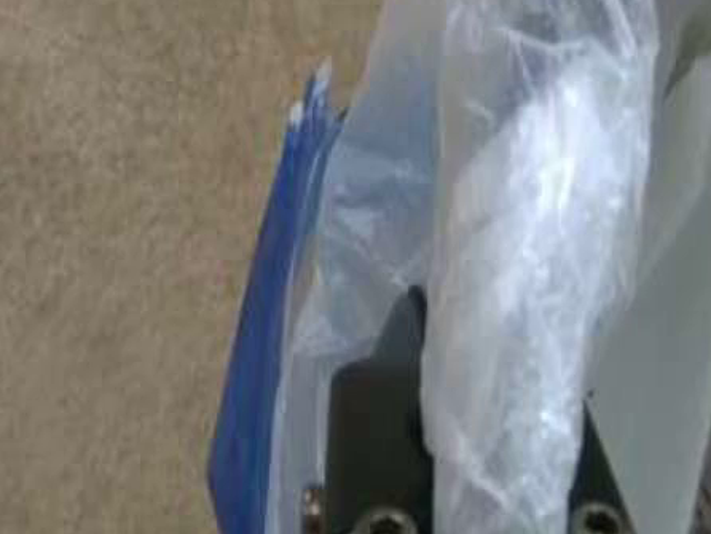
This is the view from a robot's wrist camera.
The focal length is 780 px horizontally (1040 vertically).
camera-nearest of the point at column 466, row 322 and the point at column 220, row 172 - The point at column 466, row 322.
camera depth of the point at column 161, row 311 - 41 centimeters.
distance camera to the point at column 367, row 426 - 12 centimeters.
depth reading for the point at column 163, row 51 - 46 centimeters.
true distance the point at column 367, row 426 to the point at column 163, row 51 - 38 centimeters.
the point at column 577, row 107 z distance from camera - 11 centimeters.
